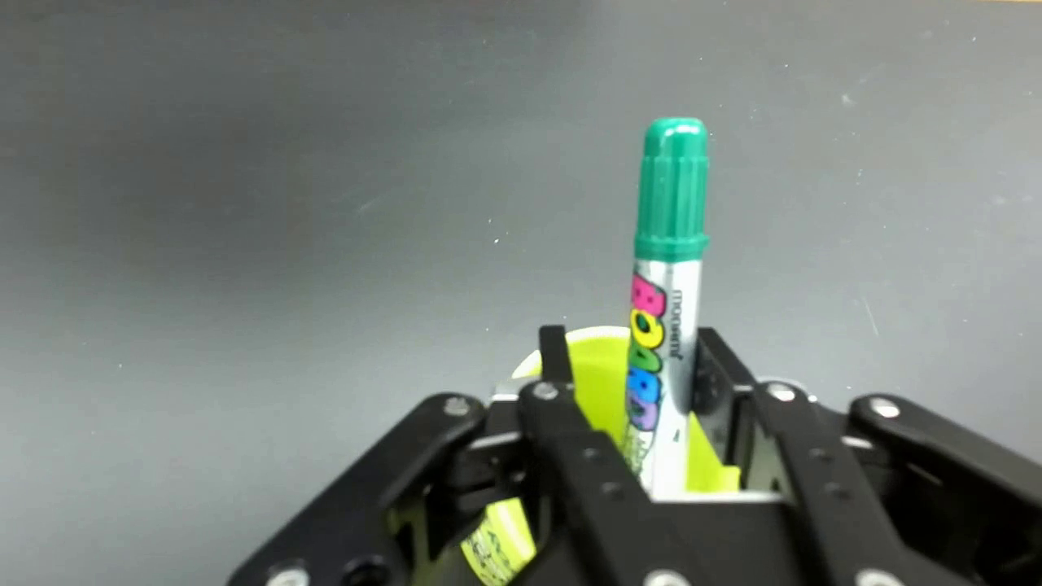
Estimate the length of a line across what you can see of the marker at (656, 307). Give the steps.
Physical size ~ 1.6 cm
Opposite edges: (632, 306), (697, 311)
Size in pixels = sqrt((697 - 632)**2 + (311 - 306)**2) = 65 px
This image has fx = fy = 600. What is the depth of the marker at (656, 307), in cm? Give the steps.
Distance = focal length * physical size / size in pixels = 600 * 1.6 / 65 = 14.8 cm
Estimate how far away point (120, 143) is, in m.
0.29
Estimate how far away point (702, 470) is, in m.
0.19
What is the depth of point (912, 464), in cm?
11.1
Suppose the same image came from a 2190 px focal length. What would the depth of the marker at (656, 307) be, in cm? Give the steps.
Distance = focal length * physical size / size in pixels = 2190 * 1.6 / 65 = 53.9 cm
